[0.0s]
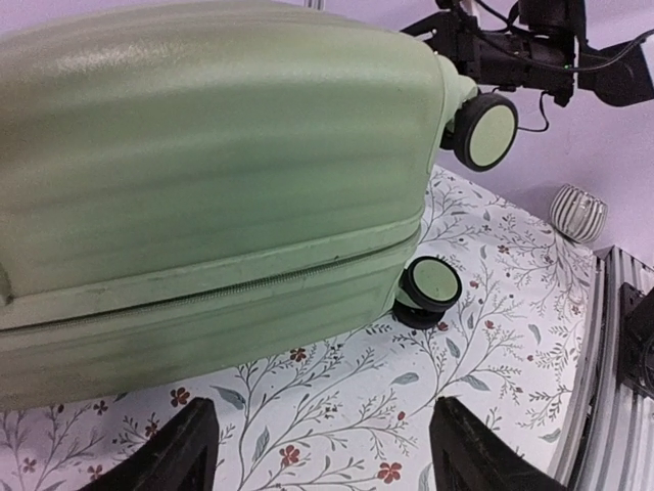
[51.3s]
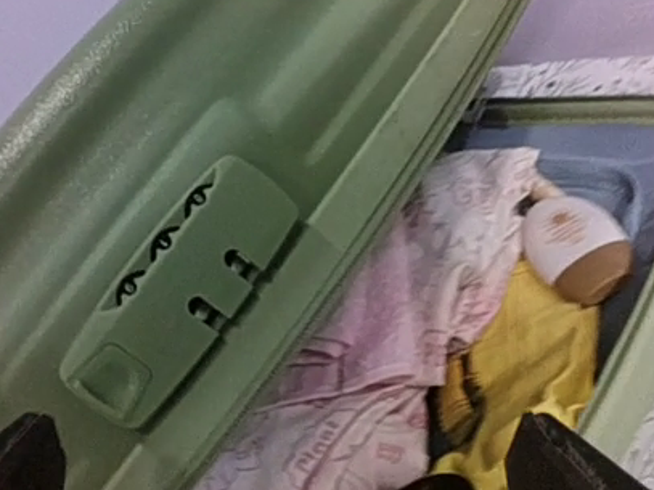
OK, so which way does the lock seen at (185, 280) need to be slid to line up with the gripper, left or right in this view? right
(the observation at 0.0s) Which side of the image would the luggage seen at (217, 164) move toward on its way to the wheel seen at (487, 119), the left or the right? right
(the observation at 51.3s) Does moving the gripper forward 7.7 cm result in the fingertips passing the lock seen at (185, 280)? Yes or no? yes
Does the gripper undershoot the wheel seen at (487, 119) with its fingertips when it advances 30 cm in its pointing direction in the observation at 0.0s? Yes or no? no
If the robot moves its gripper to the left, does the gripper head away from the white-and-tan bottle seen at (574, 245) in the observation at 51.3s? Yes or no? yes
